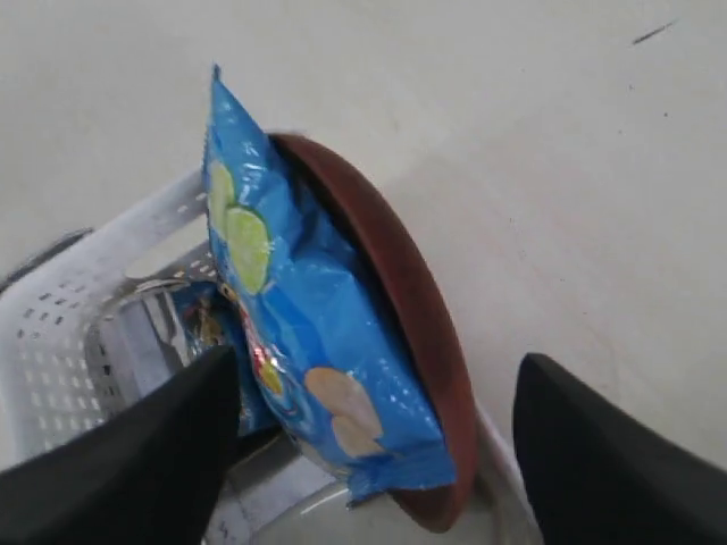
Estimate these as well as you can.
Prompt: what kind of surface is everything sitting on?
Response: it's a plain, pale off-white surface with a few small dark marks.

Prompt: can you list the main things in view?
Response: blue wrapper, brown plate-like item, white basket, dark gripper fingers

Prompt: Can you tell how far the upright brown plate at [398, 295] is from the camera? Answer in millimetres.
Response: 137 mm

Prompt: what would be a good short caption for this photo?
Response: basket of items seen from above

